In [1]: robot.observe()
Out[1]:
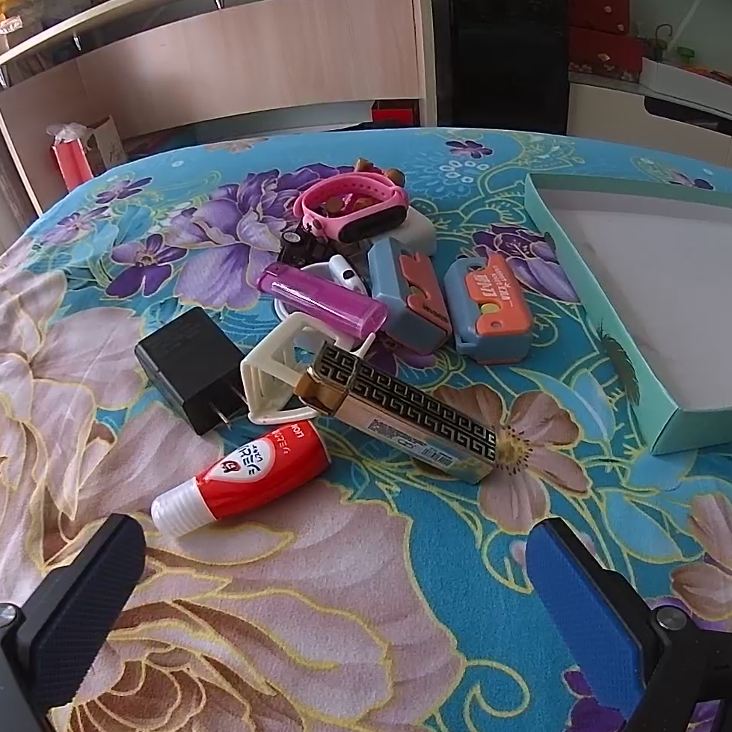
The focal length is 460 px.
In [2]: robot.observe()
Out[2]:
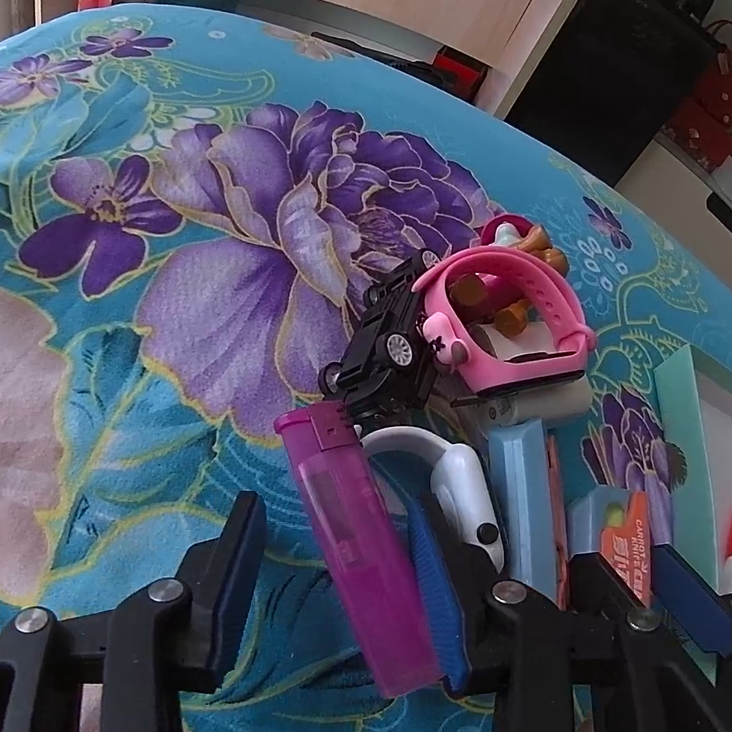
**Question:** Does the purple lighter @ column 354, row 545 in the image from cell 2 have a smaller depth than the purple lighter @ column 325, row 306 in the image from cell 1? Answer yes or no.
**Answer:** yes

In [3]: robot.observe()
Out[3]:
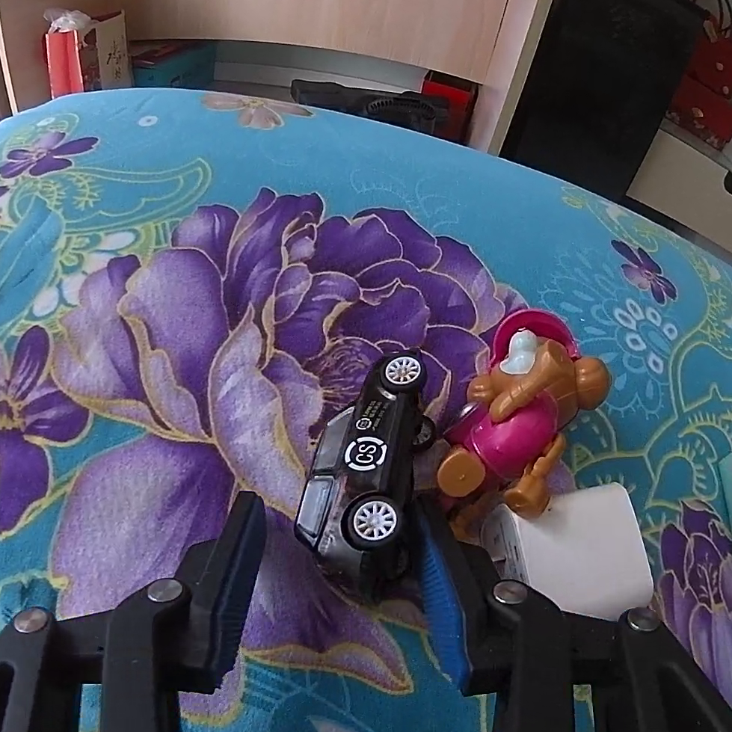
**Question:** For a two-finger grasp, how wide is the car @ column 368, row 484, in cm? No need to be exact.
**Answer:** 3

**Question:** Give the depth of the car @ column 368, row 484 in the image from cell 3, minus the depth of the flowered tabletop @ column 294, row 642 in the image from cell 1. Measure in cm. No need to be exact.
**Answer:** -3

